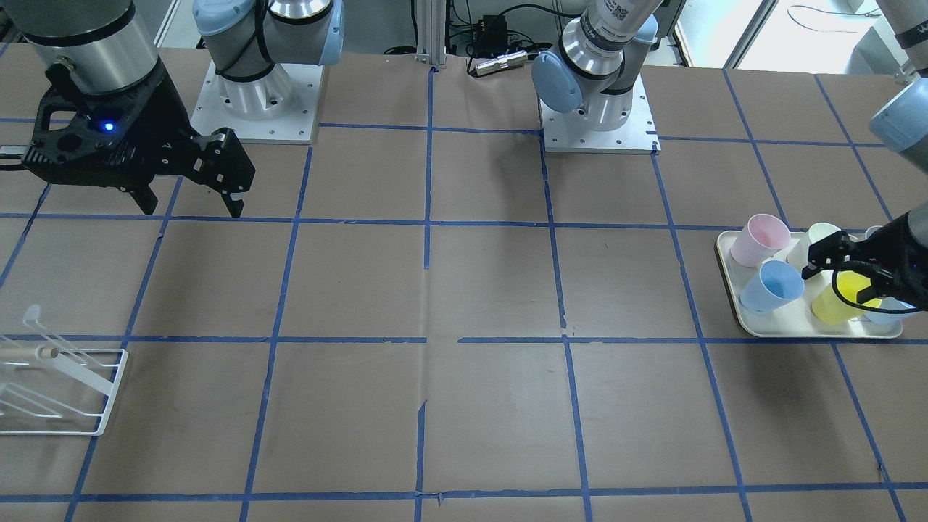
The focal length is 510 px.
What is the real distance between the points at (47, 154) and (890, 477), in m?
1.111
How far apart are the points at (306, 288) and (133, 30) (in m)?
0.564
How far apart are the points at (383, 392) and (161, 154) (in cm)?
48.4
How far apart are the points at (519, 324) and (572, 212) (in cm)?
26.8
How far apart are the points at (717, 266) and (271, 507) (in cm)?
85.5
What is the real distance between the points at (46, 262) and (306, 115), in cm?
54.3
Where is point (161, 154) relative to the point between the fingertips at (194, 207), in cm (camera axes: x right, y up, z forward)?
1.6, 3.9, -8.5
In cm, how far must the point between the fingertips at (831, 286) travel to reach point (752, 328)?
14.2
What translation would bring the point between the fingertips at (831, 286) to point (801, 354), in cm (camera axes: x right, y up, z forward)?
0.8, -12.0, 8.2
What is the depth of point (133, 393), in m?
0.786
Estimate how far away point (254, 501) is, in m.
0.718
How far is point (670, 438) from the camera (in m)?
0.792
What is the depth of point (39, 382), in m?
0.786
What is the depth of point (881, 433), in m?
0.808
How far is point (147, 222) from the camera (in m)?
0.942
